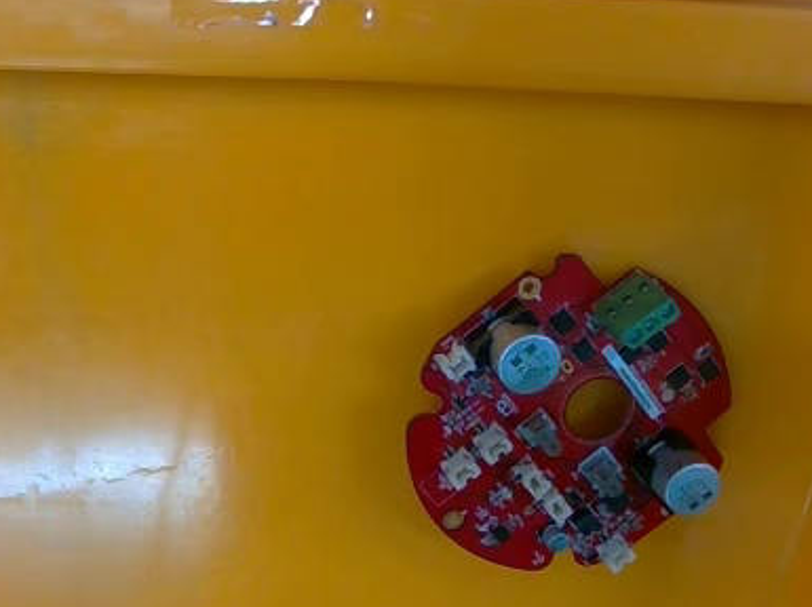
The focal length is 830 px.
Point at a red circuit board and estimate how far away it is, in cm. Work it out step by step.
Pixel: (477, 464)
Edges: (449, 534), (685, 299)
Apparent span = √((685 − 449)² + (534 − 299)²) = 333 px
Physical span ≈ 9.1 cm
Depth = focal length × physical span / apparent span = 830 × 9.1 / 333 = 22.7 cm
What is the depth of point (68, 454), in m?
0.237
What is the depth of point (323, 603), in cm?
26.3
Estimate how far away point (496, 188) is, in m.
0.205
